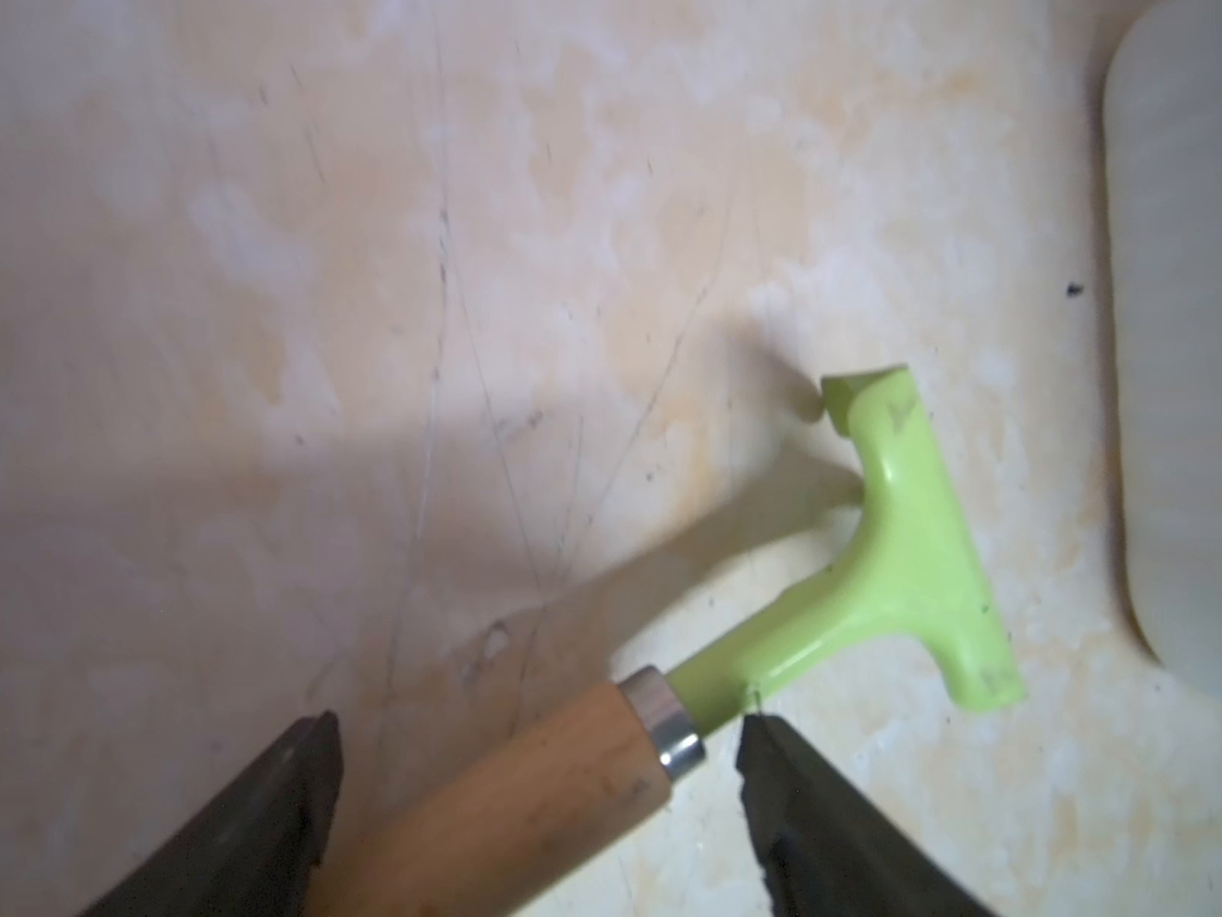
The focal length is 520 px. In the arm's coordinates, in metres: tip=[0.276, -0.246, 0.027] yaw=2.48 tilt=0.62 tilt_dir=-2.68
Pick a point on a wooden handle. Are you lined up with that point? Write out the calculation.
Wooden handle: at (529, 805)
Going straight down, the gripper lands at: (537, 744)
Gap right in the image ≈ -0.003 m
Gap up in the image ≈ -0.007 m
Image right, in the arm's axes = (cos(yaw), sin(yaw)) = (cos(2.48), sin(2.48)) = (-0.789, 0.614)
Image up, in the arm's axes = (-sin(yaw), cos(yaw)) = (-0.614, -0.789)
Move = gap right × image right + gap up × image up = -0.003 × (-0.789, 0.614) + (-0.007) × (-0.614, -0.789) = (0.007, 0.004) m
New position = tip + move = (0.276, -0.246) + (0.007, 0.004) = (0.283, -0.242) m
Distance to move = √(0.007² + 0.004²) = 0.008 m
Lined up (within 0.02 m)? 0.008 < 0.02, so yes
